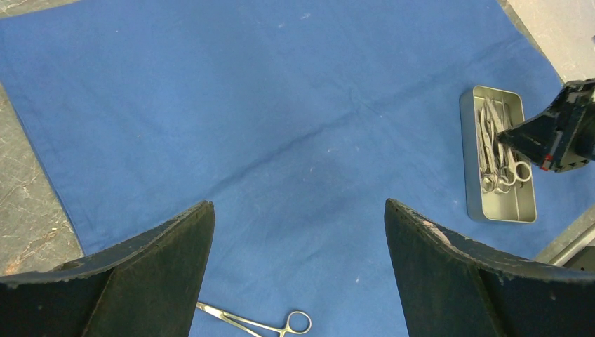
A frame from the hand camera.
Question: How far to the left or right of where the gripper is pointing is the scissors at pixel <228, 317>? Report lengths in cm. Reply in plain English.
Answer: Measured sideways from the fingers, the position of the scissors at pixel <228, 317> is 7.9cm left.

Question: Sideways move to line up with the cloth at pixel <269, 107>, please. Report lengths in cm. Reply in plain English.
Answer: The off-center distance of the cloth from the gripper centerline is 3.9cm left.

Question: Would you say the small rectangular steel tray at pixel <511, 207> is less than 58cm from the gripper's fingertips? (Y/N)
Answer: Y

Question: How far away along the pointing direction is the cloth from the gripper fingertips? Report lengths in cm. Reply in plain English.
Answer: Along where the gripper points, the separation between its tips and the cloth is 23.6cm.

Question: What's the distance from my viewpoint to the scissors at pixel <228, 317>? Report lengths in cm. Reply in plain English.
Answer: From where the picture was taken, the scissors at pixel <228, 317> are about 32.9cm away.

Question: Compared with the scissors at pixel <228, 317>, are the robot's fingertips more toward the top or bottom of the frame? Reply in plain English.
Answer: The robot's fingertips are nearer the top of the frame than the scissors at pixel <228, 317>.

